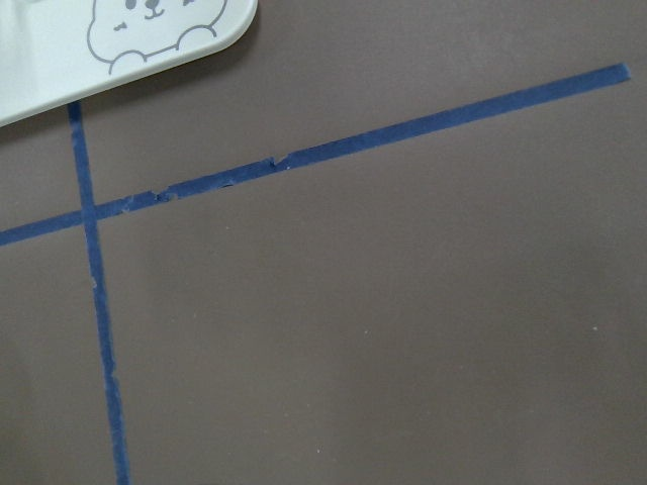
Prompt: How far back from the lens is the spot at pixel (453, 456)? Give it in cm. Digits only.
Response: 24.3

Prompt: How far back from the lens is the spot at pixel (337, 352)? Give it in cm. Digits only.
Response: 26.1

Prompt: How far back from the lens is the spot at pixel (226, 335)? Give it in cm. Digits only.
Response: 27.6

Prompt: How far back from the lens is the spot at pixel (571, 428)? Give it in cm. Digits only.
Response: 23.1

Prompt: How far back from the lens is the spot at pixel (469, 50)? Give it in cm. Digits only.
Response: 25.8

Prompt: How far back from the lens is the spot at pixel (519, 401)? Give it in cm. Digits only.
Response: 23.8

